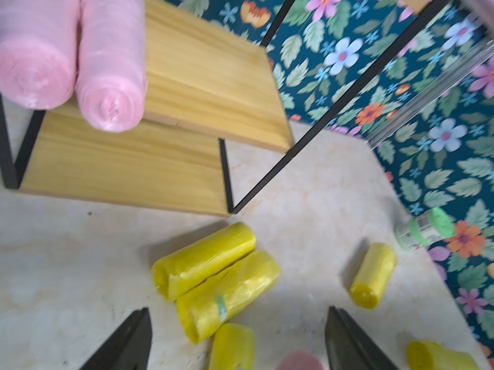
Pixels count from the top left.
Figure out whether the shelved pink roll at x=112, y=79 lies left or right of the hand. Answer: left
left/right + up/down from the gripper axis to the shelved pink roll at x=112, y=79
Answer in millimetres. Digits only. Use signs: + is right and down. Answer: -87, -63
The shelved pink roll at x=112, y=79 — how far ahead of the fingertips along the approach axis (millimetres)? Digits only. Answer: 118
